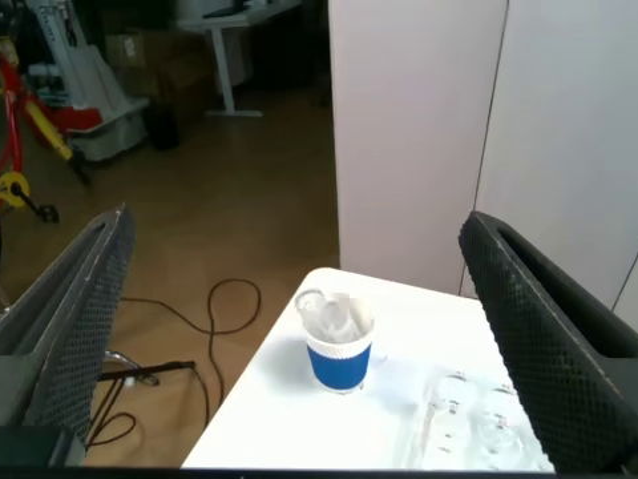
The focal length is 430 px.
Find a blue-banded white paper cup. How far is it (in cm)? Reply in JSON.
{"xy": [339, 359], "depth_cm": 42.2}
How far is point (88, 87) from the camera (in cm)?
326.1
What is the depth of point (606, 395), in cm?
6.8
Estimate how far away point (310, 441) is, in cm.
42.7
